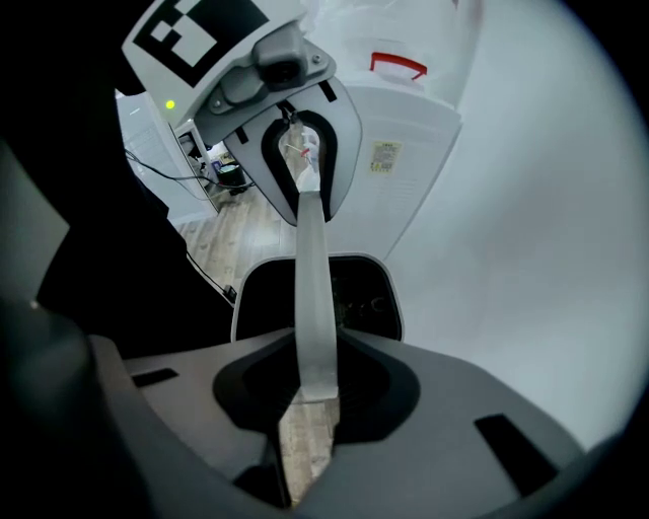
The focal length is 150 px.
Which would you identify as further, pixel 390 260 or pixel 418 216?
pixel 390 260

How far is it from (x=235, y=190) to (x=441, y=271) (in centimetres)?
176.6

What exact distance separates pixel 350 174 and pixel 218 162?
1.925 m

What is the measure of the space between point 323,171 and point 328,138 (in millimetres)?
25

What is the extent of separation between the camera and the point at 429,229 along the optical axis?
40.7 cm

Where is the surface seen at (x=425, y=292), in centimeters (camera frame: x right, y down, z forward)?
(33.3, 11.5, 44.7)

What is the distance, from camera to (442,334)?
360 mm

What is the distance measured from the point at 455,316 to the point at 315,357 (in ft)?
1.416

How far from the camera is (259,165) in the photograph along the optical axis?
99mm

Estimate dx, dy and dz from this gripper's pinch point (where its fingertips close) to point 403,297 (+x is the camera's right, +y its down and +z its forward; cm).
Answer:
(33.7, 11.5, 48.6)

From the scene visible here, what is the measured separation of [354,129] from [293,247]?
3.342 ft

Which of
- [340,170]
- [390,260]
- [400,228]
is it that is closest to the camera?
[340,170]

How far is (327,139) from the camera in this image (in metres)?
0.096

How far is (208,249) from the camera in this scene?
3.437ft

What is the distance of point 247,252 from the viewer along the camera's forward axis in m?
1.042

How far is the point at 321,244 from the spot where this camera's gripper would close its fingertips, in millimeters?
64

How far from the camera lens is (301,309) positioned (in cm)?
9.8

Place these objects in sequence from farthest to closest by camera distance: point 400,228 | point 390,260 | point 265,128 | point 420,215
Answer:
point 390,260
point 400,228
point 420,215
point 265,128

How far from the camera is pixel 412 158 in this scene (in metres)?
0.279

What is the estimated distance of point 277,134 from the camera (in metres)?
0.092

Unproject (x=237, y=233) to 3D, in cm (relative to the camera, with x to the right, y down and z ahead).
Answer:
(-70.1, -19.4, 113.5)

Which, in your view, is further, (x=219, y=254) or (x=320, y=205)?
(x=219, y=254)

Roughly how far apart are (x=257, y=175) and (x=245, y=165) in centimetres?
1.2

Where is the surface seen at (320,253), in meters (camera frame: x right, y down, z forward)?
(-0.003, -0.003, 0.113)

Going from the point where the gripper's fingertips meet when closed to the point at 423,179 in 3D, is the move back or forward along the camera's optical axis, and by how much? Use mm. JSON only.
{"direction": "forward", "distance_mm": 220}

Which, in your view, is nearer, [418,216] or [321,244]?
[321,244]

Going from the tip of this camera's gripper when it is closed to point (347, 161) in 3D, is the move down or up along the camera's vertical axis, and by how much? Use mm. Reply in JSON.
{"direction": "up", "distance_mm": 125}
